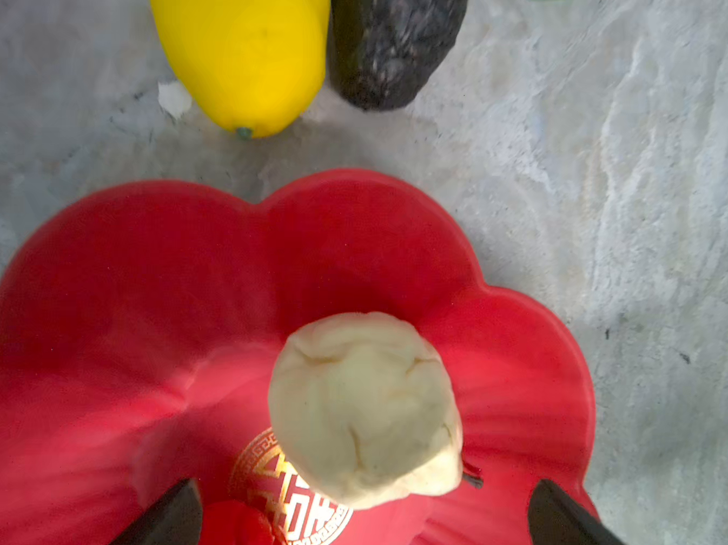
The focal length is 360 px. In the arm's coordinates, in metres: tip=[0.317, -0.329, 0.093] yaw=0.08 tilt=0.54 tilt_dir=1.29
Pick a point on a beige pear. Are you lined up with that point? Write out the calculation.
Beige pear: at (363, 408)
Going straight down, the gripper lands at: (347, 466)
Gap right in the picture ≈ 0.005 m
Gap up in the picture ≈ 0.016 m
Picture right, in the arm's axes = (cos(yaw), sin(yaw)) = (cos(0.08), sin(0.08)) = (0.997, 0.080)
Picture up, in the arm's axes = (-sin(yaw), cos(yaw)) = (-0.080, 0.997)
Move = gap right × picture right + gap up × picture up = 0.005 × (0.997, 0.080) + 0.016 × (-0.080, 0.997) = (0.004, 0.016) m
Goal = tip + move = (0.317, -0.329) + (0.004, 0.016) = (0.321, -0.313) m
Length of the move = √(0.004² + 0.016²) = 0.016 m
Lined up (within 0.02 m)? 0.016 < 0.02, so yes
